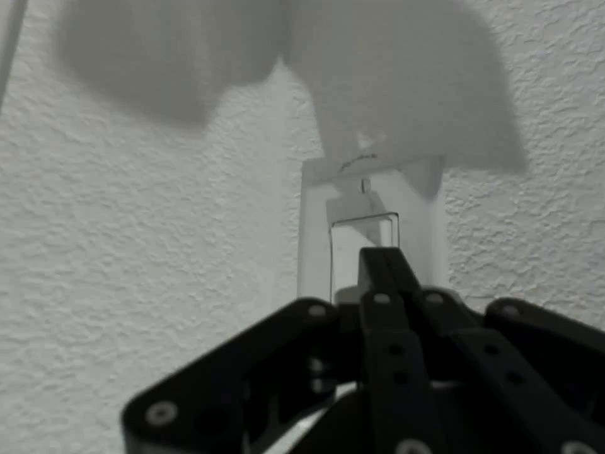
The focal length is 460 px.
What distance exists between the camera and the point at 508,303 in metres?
0.123

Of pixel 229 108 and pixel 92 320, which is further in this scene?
pixel 229 108

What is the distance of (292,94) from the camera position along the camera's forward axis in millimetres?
261

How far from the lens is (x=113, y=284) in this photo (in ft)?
0.550

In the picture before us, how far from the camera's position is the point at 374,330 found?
0.105m

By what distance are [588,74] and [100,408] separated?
21.0 centimetres

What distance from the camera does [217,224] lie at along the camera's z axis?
21.1 cm

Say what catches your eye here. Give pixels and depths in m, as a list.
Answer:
- pale wall plate [423,207]: 0.195 m
- light switch [347,256]: 0.207 m

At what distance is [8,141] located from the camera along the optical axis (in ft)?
0.471

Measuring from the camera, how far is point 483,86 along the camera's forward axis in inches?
7.66

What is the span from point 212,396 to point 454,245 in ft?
0.409

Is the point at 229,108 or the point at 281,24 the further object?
the point at 281,24

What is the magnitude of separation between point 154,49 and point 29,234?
0.310 feet

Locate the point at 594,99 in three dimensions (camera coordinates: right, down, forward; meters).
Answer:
(0.104, -0.046, 0.167)

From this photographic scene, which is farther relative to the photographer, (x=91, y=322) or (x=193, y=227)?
(x=193, y=227)

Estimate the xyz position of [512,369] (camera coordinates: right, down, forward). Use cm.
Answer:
(4.1, 2.8, 9.2)

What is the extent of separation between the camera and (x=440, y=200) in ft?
0.629

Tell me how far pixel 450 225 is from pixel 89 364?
5.66 inches
